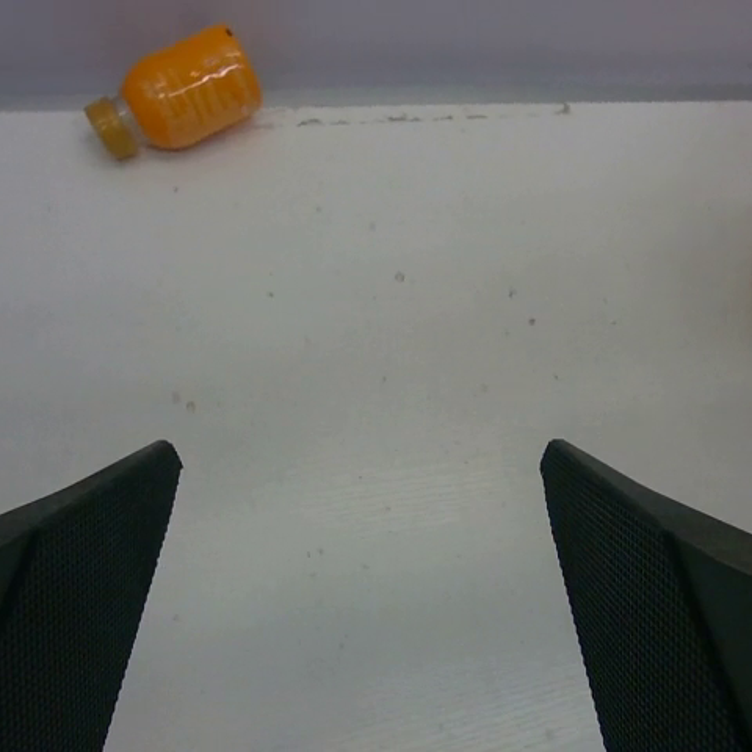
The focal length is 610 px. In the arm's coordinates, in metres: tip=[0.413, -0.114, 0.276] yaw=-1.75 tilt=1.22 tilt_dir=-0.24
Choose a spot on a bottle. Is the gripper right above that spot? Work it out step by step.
Bottle: at (196, 86)
Going straight down, the gripper lands at: (297, 566)
Gap right in the picture ≈ -0.089 m
Gap up in the picture ≈ 0.311 m
Picture right, in the arm's axes = (cos(yaw), sin(yaw)) = (cos(-1.75), sin(-1.75)) = (-0.178, -0.984)
Picture up, in the arm's axes = (-sin(yaw), cos(yaw)) = (0.984, -0.178)
Move = gap right × picture right + gap up × picture up = -0.089 × (-0.178, -0.984) + 0.311 × (0.984, -0.178) = (0.322, 0.032) m
Target = tip + move = (0.413, -0.114) + (0.322, 0.032) = (0.735, -0.082) m
Distance to move = √(0.322² + 0.032²) = 0.324 m
Lined up (within 0.02 m)? 0.324 ≥ 0.02, so no
